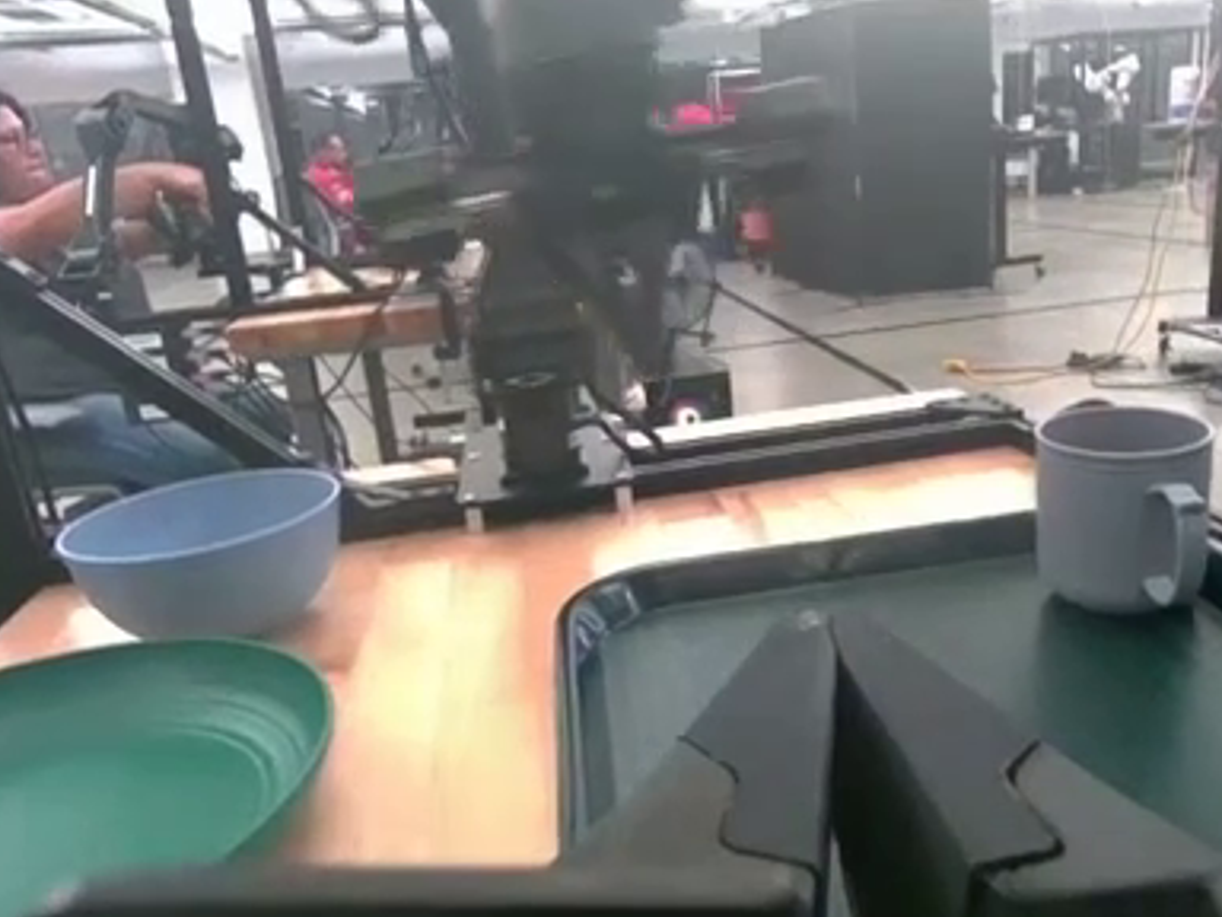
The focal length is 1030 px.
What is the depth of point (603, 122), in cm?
41.4
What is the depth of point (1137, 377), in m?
3.90
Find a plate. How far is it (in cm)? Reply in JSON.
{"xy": [103, 762], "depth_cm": 46.5}
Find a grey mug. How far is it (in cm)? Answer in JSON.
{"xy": [1121, 460], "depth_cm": 51.1}
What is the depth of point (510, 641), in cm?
56.5
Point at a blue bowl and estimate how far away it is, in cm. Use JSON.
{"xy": [202, 558], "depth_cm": 53.3}
